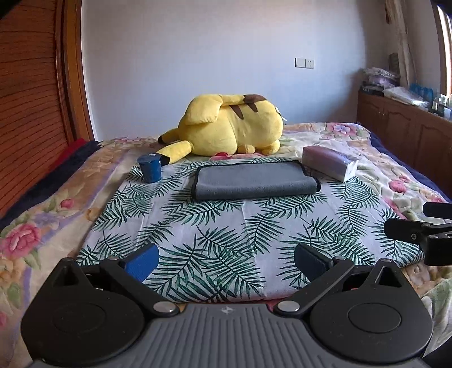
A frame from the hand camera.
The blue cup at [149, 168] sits 509 millimeters from the camera.
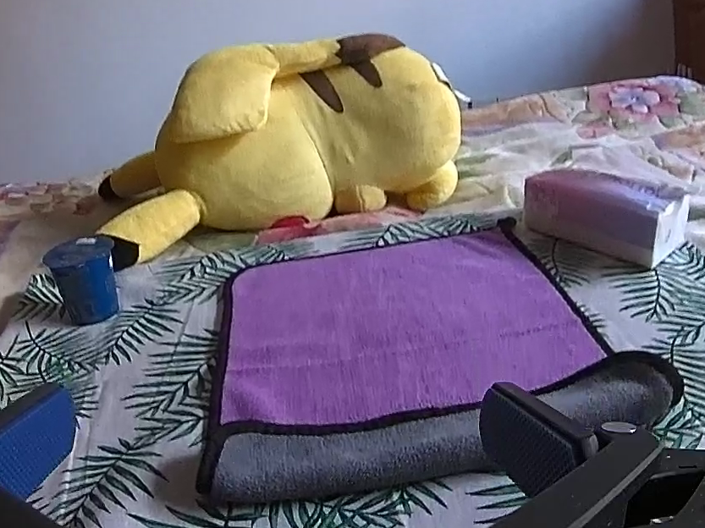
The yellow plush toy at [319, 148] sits 739 millimeters from the camera.
